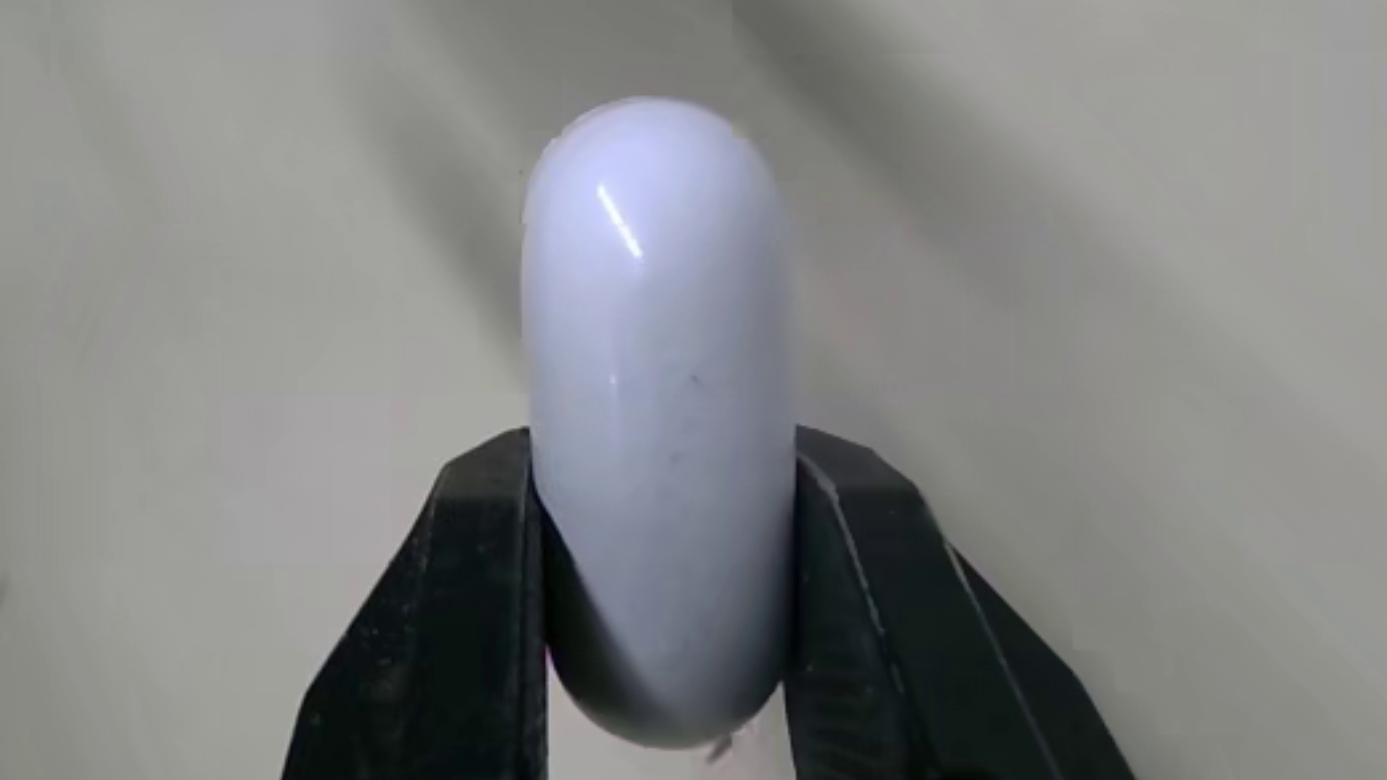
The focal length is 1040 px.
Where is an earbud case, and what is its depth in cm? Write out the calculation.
Pixel: (661, 435)
Opposite edges: (643, 98), (678, 747)
Span in pixels = √((678 − 643)² + (747 − 98)²) = 650 px
Actual span ≈ 4.9 cm
Distance from the camera = focal length × actual span ÷ span in pixels = 1040 × 4.9 ÷ 650 = 7.8 cm
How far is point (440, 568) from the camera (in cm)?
6.9
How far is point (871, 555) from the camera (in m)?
0.07
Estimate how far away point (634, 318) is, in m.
0.07
